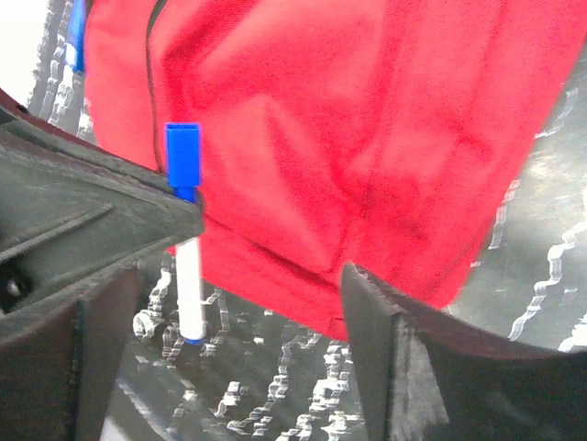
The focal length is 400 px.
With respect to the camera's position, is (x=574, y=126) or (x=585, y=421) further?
(x=574, y=126)

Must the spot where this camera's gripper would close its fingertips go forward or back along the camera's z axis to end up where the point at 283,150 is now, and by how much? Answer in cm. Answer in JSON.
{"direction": "forward", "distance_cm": 9.7}

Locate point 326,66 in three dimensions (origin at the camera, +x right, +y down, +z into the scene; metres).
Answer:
(0.018, -0.087, 0.227)

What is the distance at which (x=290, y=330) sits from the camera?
1.155 feet

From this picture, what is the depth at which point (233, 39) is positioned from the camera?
237 mm

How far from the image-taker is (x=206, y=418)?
0.397 metres

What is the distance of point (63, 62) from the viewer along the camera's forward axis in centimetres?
51.1

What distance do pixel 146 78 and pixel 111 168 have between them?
0.257 meters

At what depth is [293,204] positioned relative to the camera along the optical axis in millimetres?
244

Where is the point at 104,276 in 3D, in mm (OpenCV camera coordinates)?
(-60, 18, 121)

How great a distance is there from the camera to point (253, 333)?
370 millimetres

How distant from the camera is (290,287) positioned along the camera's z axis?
0.906 ft

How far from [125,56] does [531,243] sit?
382 millimetres

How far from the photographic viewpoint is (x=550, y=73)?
0.639ft

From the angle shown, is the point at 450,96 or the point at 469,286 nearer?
the point at 450,96

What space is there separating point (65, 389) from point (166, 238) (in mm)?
76

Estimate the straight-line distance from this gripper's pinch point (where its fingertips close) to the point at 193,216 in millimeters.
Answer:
29

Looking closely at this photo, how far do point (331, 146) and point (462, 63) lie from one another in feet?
0.263

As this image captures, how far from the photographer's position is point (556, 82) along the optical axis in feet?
0.656

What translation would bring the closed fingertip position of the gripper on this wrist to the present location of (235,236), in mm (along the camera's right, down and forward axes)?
(-24, -7, 154)

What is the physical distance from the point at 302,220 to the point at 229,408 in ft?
0.788

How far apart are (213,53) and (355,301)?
0.188m

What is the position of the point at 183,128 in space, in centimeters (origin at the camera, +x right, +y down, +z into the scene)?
(-4.2, -3.5, 14.7)

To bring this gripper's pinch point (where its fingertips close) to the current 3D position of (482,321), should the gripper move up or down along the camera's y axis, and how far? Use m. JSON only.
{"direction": "down", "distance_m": 0.050}

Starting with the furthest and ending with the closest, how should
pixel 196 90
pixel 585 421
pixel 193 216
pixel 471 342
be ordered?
pixel 196 90
pixel 193 216
pixel 471 342
pixel 585 421

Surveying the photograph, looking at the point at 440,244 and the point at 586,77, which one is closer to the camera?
the point at 440,244

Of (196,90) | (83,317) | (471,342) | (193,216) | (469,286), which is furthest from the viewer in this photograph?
(469,286)
